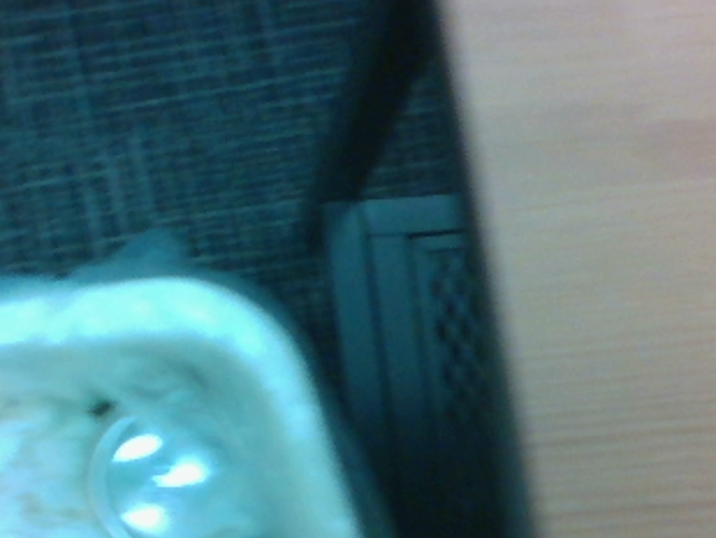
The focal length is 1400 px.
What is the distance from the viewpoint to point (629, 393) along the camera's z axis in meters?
0.299

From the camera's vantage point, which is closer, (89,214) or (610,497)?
(610,497)

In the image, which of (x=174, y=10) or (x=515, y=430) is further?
(x=174, y=10)

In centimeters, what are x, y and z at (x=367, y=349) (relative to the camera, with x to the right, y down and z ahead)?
(0.5, 4.3, 76.0)

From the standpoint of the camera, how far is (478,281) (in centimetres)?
30.5

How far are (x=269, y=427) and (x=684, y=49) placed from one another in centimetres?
14.4

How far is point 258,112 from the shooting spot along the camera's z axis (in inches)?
31.28

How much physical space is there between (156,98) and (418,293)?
0.183m

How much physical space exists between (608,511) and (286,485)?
0.107 m

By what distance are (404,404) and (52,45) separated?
0.917ft

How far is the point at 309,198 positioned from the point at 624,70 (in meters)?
0.479

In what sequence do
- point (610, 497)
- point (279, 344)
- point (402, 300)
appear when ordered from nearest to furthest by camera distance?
point (610, 497), point (279, 344), point (402, 300)

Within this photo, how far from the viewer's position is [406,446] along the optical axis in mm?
757

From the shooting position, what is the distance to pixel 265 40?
2.623 ft

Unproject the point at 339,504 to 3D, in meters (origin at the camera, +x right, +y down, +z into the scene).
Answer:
(-0.005, 0.062, 0.369)

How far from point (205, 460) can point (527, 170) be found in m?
0.146

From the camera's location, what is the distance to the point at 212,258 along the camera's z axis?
30.74 inches

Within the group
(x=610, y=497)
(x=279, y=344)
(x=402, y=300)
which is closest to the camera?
(x=610, y=497)

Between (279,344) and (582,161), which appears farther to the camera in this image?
(279,344)

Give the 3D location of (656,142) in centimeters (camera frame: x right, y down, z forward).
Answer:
(6.3, -2.7, 30.6)

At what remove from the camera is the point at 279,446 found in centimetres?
37.4

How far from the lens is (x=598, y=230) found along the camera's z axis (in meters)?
0.302

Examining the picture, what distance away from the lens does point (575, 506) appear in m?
0.295
